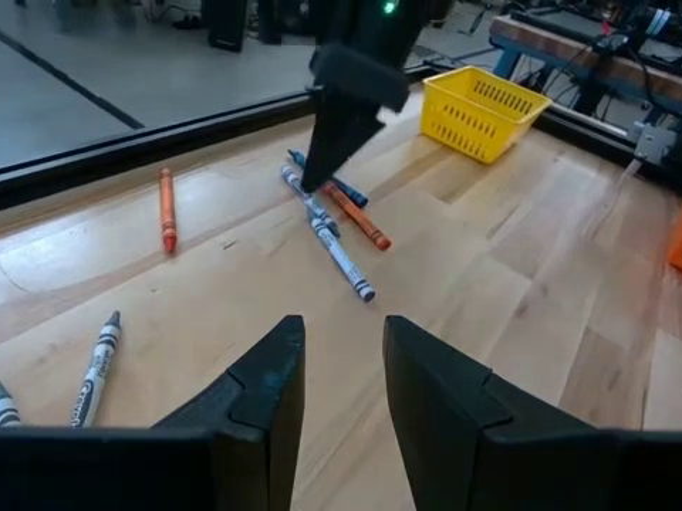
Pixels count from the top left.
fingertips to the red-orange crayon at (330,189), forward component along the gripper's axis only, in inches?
10.9 inches
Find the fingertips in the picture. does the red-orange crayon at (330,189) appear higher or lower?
higher
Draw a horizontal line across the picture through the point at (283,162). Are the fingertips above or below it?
below
